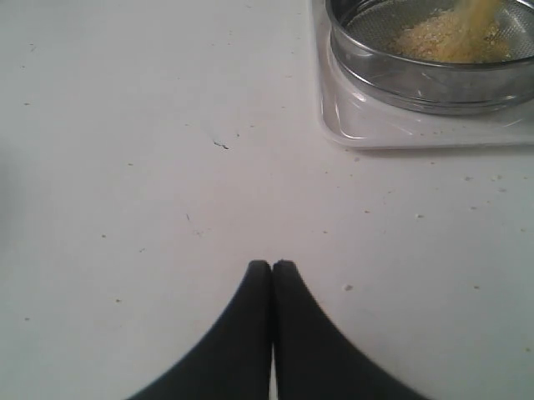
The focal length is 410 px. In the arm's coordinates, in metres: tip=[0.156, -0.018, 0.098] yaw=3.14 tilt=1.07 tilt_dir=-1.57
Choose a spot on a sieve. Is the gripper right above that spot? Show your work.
Sieve: pixel (365, 25)
Spot straight below the gripper: (271, 389)
Error right in the image ≈ 0.097 m
Error up in the image ≈ 0.335 m
Image right, in the arm's axes = (cos(yaw), sin(yaw)) = (cos(3.14), sin(3.14)) = (-1.000, 0.002)
Image up, in the arm's axes = (-sin(yaw), cos(yaw)) = (-0.002, -1.000)
Move = error right · image right + error up · image up = 0.097 · (-1.000, 0.002) + 0.335 · (-0.002, -1.000) = (-0.098, -0.335) m
New position = tip + move = (0.156, -0.018) + (-0.098, -0.335) = (0.058, -0.353) m
Length of the move = √((-0.098)² + (-0.335)²) = 0.349 m
Lined up (within 0.02 m)? 0.349 ≥ 0.02, so no
